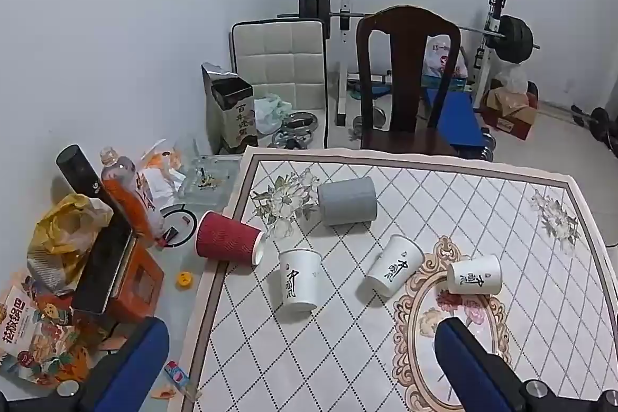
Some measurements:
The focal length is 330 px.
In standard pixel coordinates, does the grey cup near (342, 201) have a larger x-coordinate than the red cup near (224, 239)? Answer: yes
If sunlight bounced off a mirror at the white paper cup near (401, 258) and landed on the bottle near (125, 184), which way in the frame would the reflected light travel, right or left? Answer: left
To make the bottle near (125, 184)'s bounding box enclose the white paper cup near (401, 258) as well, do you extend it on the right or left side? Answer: right
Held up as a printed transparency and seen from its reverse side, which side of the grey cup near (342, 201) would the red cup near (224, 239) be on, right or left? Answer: right
